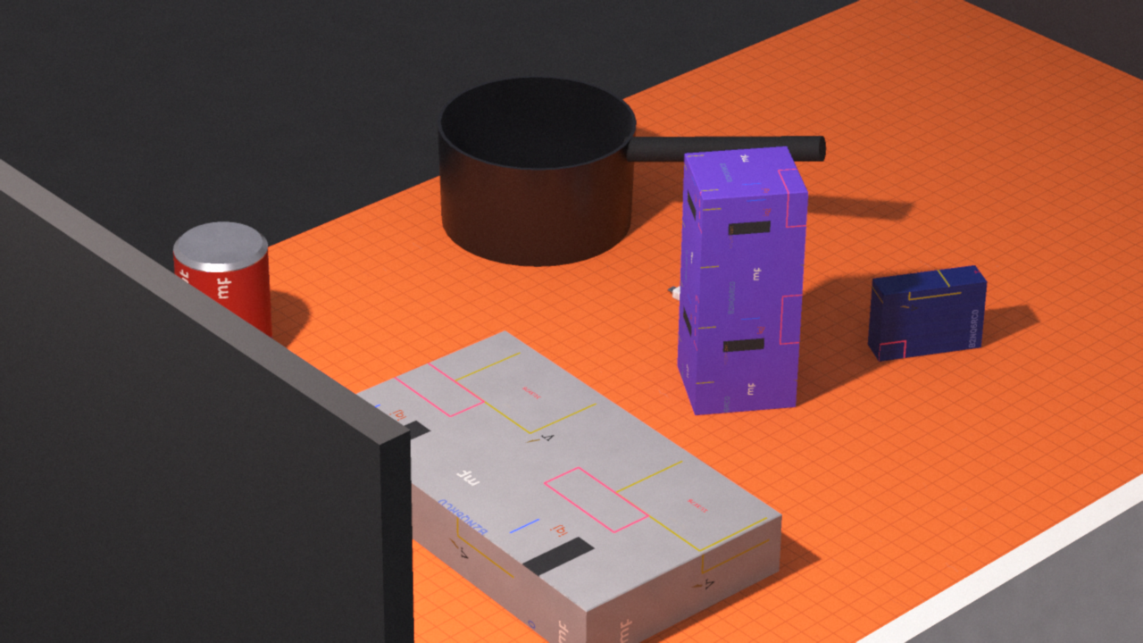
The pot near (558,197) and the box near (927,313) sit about 0.33 metres from each other.
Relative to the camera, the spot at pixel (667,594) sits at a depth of 2.18 metres.
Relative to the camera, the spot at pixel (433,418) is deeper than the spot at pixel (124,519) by 0.54 metres.
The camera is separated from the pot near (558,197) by 2.59 metres.
